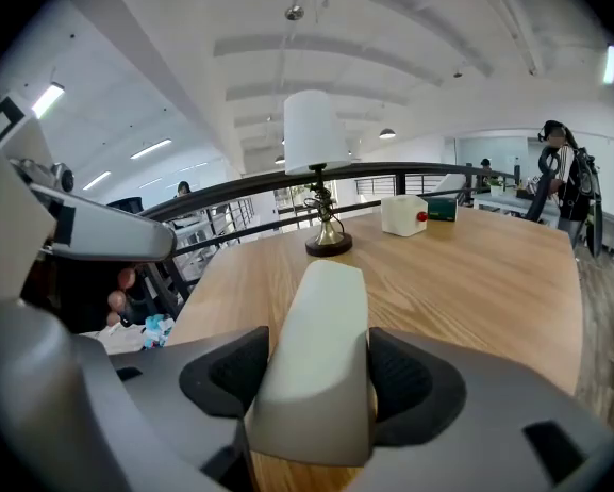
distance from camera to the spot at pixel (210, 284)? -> 35.9 centimetres
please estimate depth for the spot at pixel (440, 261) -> 26.5 centimetres
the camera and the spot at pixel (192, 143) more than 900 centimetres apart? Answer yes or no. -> No
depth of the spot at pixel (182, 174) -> 424.7 centimetres
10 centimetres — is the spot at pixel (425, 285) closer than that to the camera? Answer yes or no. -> No
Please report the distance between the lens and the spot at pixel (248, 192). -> 69.0 centimetres
